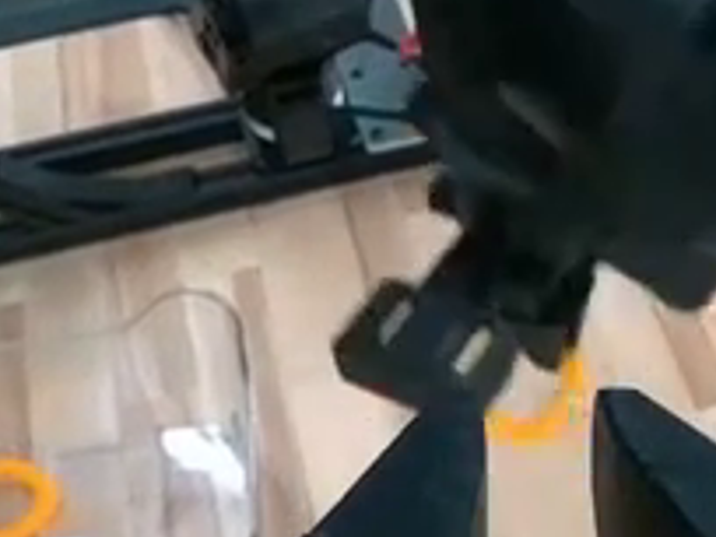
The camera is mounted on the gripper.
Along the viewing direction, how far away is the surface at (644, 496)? 8.6 centimeters
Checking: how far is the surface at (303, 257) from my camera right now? 64.3 centimeters
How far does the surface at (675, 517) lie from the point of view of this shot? 7.9 centimeters
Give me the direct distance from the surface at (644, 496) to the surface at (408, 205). 57.5 centimeters
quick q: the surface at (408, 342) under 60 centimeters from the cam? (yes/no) Yes
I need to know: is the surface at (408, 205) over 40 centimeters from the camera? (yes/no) Yes
